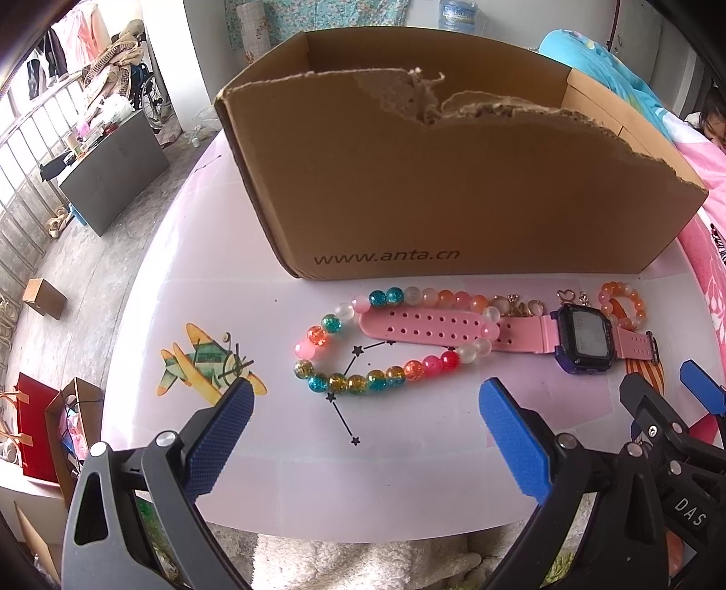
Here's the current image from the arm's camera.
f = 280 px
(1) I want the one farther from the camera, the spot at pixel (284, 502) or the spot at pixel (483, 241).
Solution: spot at pixel (483, 241)
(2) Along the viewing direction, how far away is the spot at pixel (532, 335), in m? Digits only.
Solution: 0.136
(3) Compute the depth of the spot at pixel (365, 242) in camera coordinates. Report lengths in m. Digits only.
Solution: 0.129
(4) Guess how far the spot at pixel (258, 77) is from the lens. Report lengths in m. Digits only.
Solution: 0.071
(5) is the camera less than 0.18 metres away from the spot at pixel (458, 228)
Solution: Yes
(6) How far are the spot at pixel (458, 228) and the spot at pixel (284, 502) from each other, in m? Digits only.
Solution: 0.154
